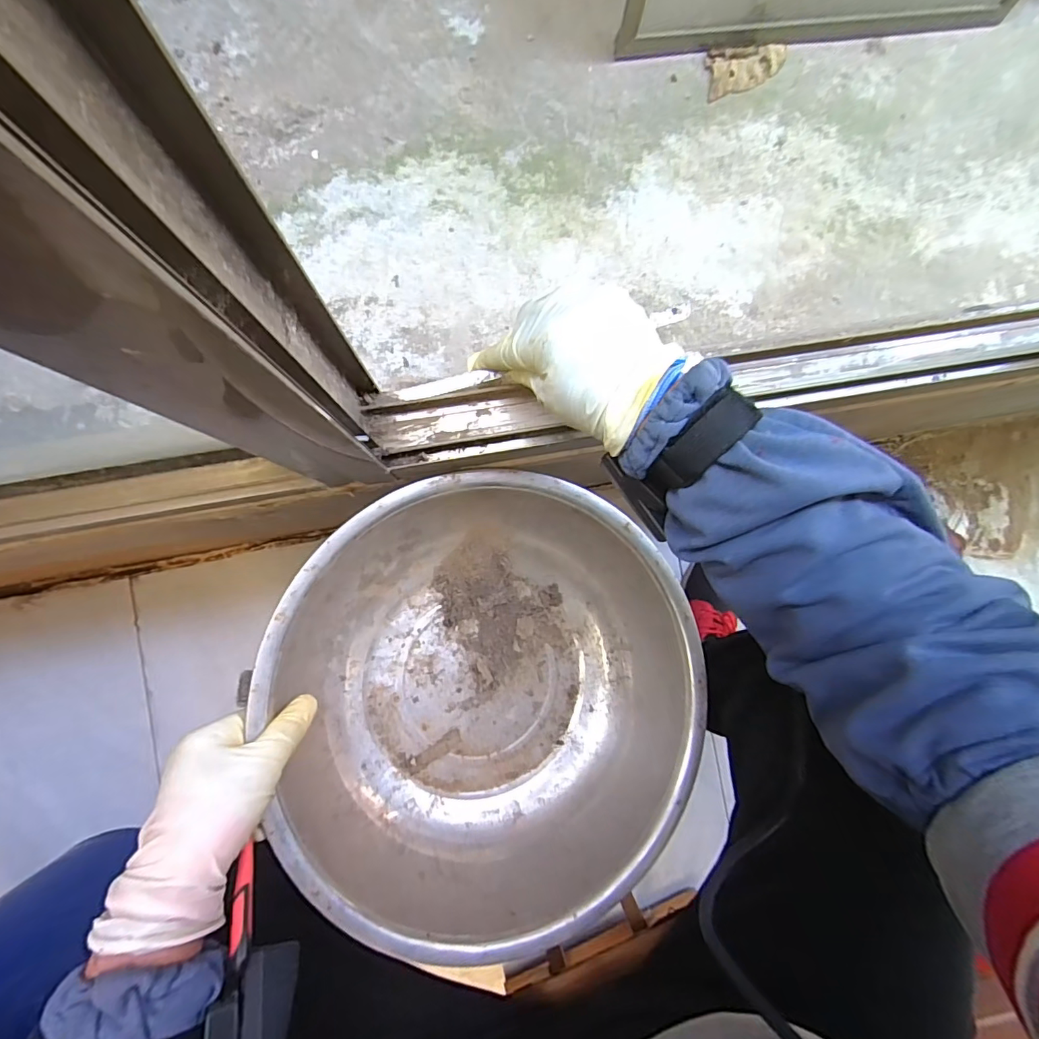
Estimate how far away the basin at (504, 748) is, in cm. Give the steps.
Edge pixels: (476, 470), (476, 967)
Physical span ~ 41.7 cm
Apparent span = 967 - 470 = 497 px
Focal length ~ 500 px
Depth = focal length * physical span / apparent span = 500 * 41.7 / 497 = 42.0 cm
